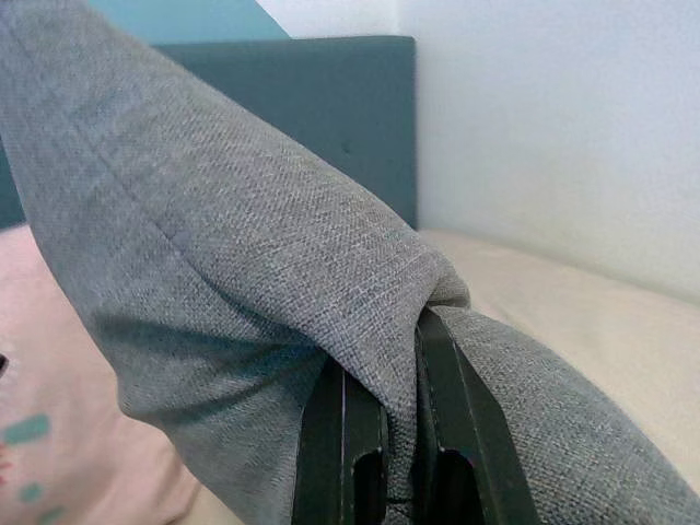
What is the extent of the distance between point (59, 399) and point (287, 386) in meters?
0.468

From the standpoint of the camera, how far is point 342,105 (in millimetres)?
887

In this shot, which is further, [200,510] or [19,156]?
[200,510]

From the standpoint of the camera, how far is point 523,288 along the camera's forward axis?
82.9cm

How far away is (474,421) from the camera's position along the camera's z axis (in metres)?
0.071

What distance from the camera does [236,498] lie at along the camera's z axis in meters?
0.129

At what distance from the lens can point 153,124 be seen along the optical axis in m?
0.111

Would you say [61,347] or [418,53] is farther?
[418,53]

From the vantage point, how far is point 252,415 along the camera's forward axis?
0.369ft

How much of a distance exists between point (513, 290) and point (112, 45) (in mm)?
798

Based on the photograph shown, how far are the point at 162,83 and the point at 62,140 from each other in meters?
0.032

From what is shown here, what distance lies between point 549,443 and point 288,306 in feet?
0.175

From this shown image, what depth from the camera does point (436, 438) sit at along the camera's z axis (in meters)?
0.069

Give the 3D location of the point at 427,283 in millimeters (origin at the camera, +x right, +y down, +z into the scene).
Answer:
(16, 6, 94)

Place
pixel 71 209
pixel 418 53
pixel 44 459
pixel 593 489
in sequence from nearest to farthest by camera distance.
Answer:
pixel 593 489
pixel 71 209
pixel 44 459
pixel 418 53

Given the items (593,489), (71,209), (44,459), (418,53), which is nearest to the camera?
(593,489)

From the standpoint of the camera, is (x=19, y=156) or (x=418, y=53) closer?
(x=19, y=156)

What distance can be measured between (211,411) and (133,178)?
0.211 feet

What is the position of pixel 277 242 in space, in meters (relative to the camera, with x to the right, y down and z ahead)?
(-0.014, -0.003, 0.087)

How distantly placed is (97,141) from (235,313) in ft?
0.209

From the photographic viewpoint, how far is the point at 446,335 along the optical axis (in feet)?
0.287

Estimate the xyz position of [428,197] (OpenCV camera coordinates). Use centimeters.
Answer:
(16.9, -13.0, 96.5)

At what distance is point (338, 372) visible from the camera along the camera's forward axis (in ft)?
0.260
